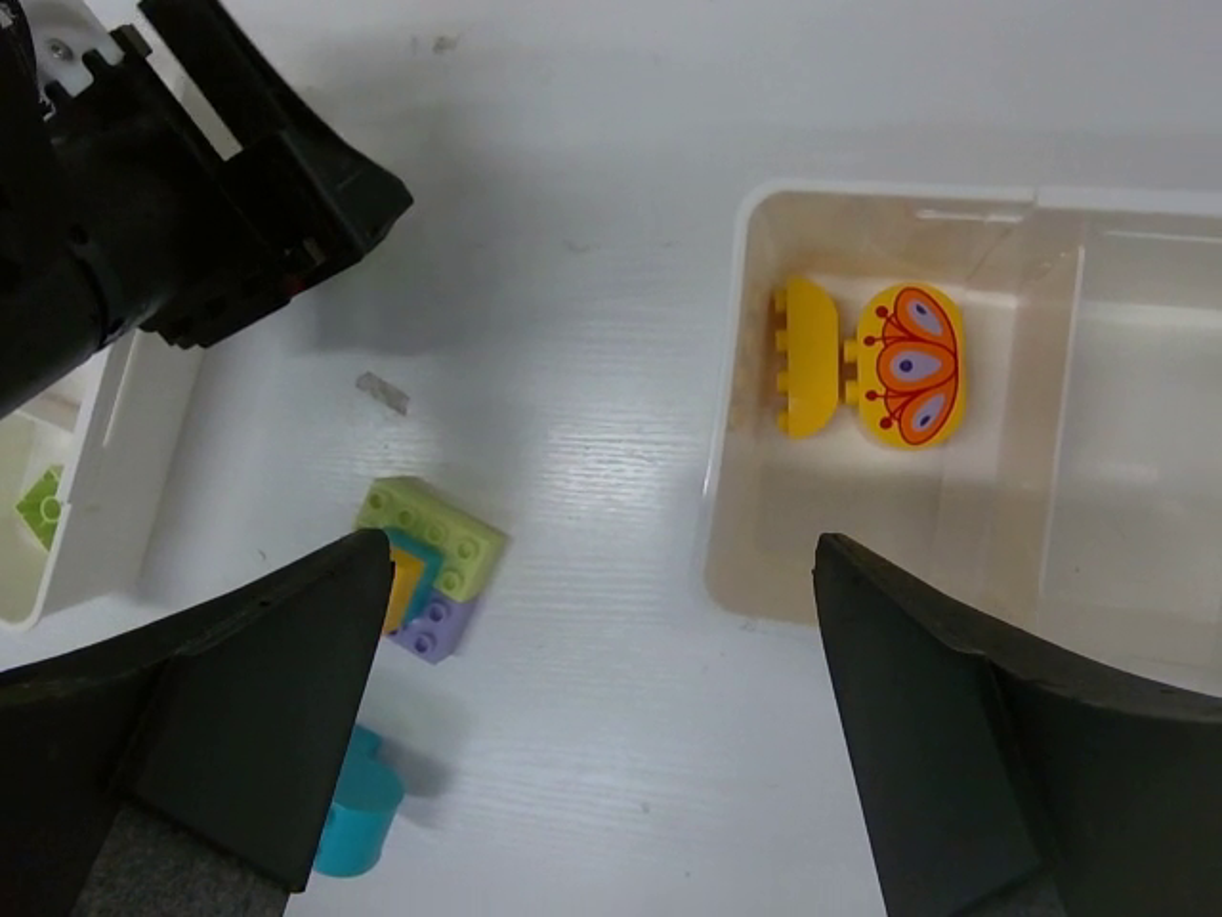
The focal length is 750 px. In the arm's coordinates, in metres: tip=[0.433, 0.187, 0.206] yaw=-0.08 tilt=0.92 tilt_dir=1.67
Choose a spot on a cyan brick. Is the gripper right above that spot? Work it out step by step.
Cyan brick: at (359, 812)
Spot straight below the gripper: (711, 509)
Gap right in the picture ≈ -0.137 m
Gap up in the picture ≈ -0.124 m
Picture right, in the arm's axes = (cos(yaw), sin(yaw)) = (cos(-0.08), sin(-0.08)) = (0.997, -0.080)
Picture up, in the arm's axes = (-sin(yaw), cos(yaw)) = (0.080, 0.997)
Move = gap right × picture right + gap up × picture up = -0.137 × (0.997, -0.080) + (-0.124) × (0.080, 0.997) = (-0.147, -0.113) m
Target = tip + move = (0.433, 0.187) + (-0.147, -0.113) = (0.286, 0.074) m
Distance to move = √((-0.147)² + (-0.113)²) = 0.185 m
Lined up (within 0.02 m)? 0.185 ≥ 0.02, so no
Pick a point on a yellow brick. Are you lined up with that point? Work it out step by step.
Yellow brick: at (806, 356)
Spot straight below the gripper: (711, 509)
Gap right in the picture ≈ 0.041 m
Gap up in the picture ≈ 0.061 m
Picture right, in the arm's axes = (cos(yaw), sin(yaw)) = (cos(-0.08), sin(-0.08)) = (0.997, -0.080)
Picture up, in the arm's axes = (-sin(yaw), cos(yaw)) = (0.080, 0.997)
Move = gap right × picture right + gap up × picture up = 0.041 × (0.997, -0.080) + 0.061 × (0.080, 0.997) = (0.046, 0.058) m
Target = tip + move = (0.433, 0.187) + (0.046, 0.058) = (0.479, 0.245) m
Distance to move = √(0.046² + 0.058²) = 0.074 m
Lined up (within 0.02 m)? 0.074 ≥ 0.02, so no
